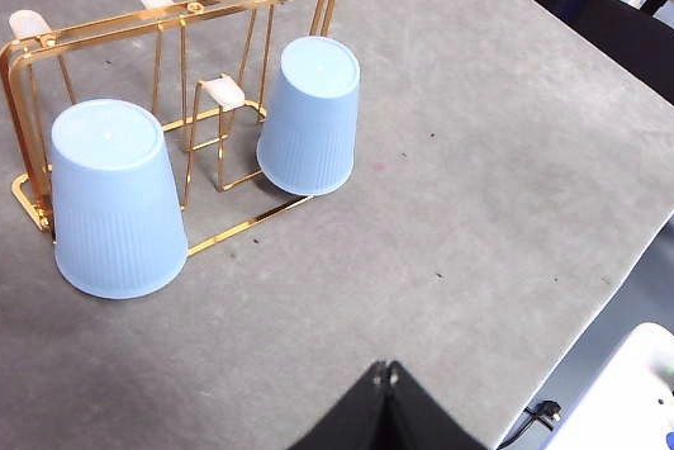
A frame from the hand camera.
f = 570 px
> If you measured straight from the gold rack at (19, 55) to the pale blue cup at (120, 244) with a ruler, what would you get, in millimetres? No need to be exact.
121 mm
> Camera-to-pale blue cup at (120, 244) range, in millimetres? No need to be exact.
353 mm
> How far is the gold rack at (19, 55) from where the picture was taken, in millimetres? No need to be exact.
333 mm
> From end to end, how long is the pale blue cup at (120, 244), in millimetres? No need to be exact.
129 mm
